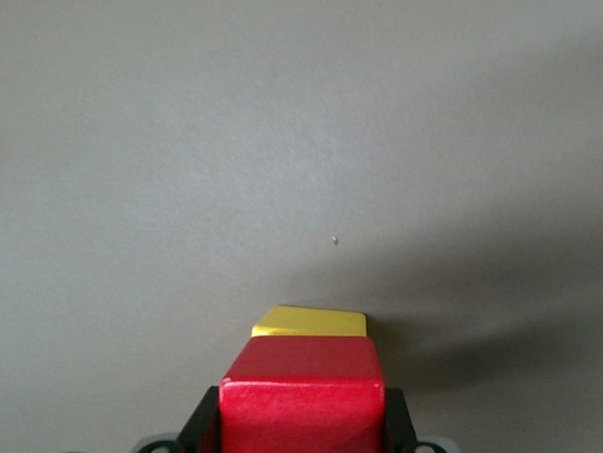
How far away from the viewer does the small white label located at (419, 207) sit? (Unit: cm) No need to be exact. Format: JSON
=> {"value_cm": null}
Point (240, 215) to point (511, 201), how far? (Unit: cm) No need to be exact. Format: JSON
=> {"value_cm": 14}
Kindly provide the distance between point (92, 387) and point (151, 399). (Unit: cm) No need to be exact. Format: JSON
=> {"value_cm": 3}
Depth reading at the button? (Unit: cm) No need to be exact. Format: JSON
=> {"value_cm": null}
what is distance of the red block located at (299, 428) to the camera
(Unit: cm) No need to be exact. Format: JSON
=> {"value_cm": 14}
